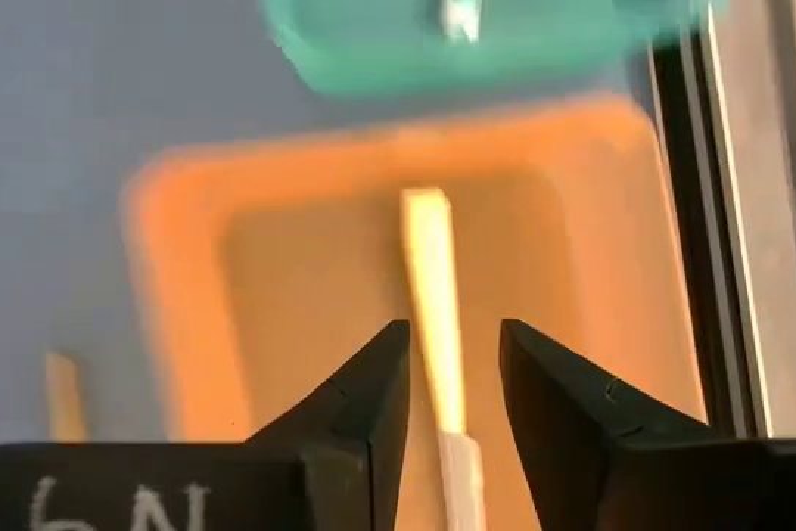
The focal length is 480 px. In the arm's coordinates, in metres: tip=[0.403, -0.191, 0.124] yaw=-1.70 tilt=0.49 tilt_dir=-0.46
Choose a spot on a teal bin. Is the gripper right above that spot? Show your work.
Teal bin: at (366, 46)
Spot straight below the gripper: (399, 328)
Error right in the image ≈ -0.019 m
Error up in the image ≈ 0.135 m
Image right, in the arm's axes = (cos(yaw), sin(yaw)) = (cos(-1.70), sin(-1.70)) = (-0.129, -0.992)
Image up, in the arm's axes = (-sin(yaw), cos(yaw)) = (0.992, -0.129)
Move = error right · image right + error up · image up = -0.019 · (-0.129, -0.992) + 0.135 · (0.992, -0.129) = (0.136, 0.001) m
New position = tip + move = (0.403, -0.191) + (0.136, 0.001) = (0.539, -0.190) m
Distance to move = √(0.136² + 0.001²) = 0.136 m
Lined up (within 0.02 m)? 0.136 ≥ 0.02, so no
